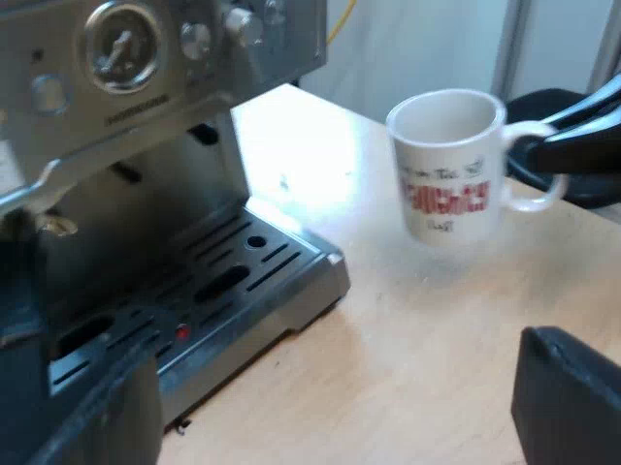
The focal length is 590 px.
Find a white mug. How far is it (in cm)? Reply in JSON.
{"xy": [448, 165], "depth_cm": 39.8}
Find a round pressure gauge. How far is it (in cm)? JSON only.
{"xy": [121, 44], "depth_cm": 28.4}
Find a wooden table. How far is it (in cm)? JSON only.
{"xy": [408, 349], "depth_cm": 50.9}
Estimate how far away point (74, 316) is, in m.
0.453
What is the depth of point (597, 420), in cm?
9.0
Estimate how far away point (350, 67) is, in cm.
158.0
